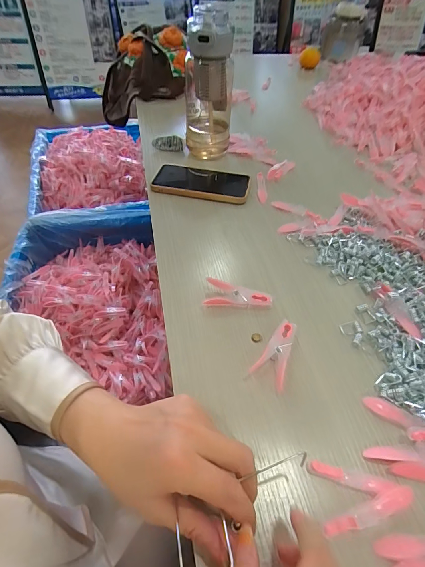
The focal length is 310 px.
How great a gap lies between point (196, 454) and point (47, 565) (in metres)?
0.126

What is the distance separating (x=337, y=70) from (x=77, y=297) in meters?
0.981

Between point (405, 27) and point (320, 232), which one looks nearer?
point (320, 232)

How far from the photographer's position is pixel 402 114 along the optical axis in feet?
2.183

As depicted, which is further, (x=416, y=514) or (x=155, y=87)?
(x=155, y=87)

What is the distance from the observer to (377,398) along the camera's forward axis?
297 mm

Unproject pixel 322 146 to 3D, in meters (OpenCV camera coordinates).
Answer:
(0.218, -0.273, 0.626)

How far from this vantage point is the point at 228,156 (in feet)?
1.905

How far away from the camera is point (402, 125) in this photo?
64.9 centimetres

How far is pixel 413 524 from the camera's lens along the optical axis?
0.232 metres

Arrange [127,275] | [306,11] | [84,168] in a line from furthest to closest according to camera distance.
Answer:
[306,11] → [84,168] → [127,275]

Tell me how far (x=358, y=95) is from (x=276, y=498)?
830 mm

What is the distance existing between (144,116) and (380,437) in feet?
2.469

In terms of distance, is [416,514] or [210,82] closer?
[416,514]

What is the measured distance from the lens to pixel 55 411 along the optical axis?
0.254 metres

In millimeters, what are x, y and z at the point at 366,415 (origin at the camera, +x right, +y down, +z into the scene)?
(141, 121, 289)

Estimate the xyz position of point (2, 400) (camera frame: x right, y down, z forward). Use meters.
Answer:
(-0.192, 0.107, 0.284)

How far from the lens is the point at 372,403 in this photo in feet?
0.966

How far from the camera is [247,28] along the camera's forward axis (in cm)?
205.3

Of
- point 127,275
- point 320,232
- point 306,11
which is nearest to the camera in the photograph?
point 320,232

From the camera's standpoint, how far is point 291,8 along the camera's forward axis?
197.1 centimetres

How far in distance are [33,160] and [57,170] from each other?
10.6 centimetres

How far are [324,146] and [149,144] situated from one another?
1.133 ft
